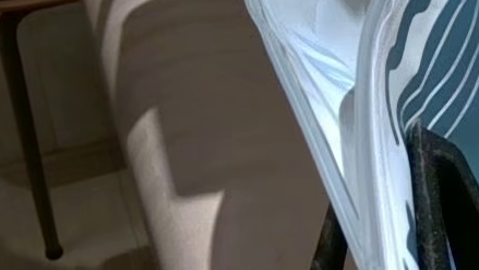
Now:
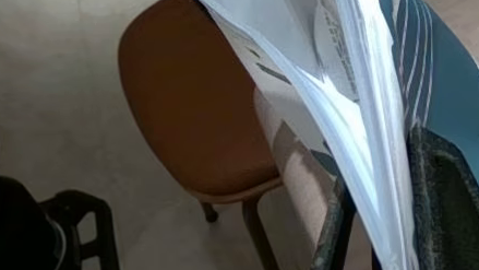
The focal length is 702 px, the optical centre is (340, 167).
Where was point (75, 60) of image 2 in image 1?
out of view
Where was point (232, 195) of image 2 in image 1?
out of view
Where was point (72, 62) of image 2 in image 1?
out of view
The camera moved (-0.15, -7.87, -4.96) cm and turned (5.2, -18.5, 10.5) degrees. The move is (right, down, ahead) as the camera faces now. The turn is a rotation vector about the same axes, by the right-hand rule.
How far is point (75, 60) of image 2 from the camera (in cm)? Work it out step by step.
Same point in image 1: out of view, so can't triangulate
Depth by eye ≈ 186.2 cm
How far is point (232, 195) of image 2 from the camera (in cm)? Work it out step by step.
Same point in image 1: out of view, so can't triangulate
Depth by eye ≈ 79.1 cm
